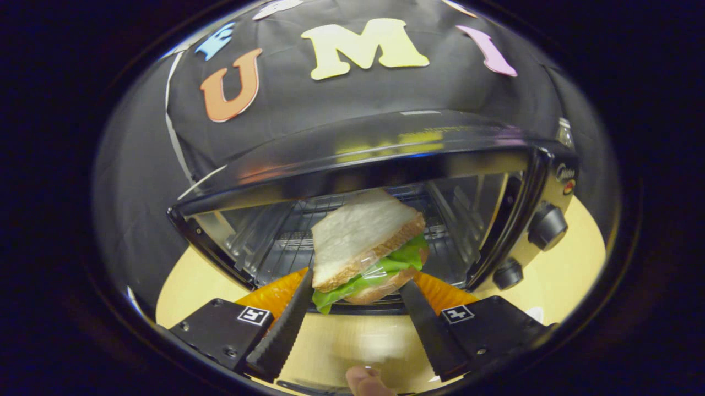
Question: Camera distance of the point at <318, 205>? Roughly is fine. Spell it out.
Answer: Thirty-two centimetres.

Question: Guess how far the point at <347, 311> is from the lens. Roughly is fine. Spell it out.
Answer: Seventeen centimetres.

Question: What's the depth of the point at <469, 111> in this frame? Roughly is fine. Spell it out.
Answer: Thirty-nine centimetres.

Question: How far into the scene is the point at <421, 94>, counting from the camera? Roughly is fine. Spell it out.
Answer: Forty centimetres.

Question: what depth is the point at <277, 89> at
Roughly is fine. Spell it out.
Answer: Thirty-nine centimetres.

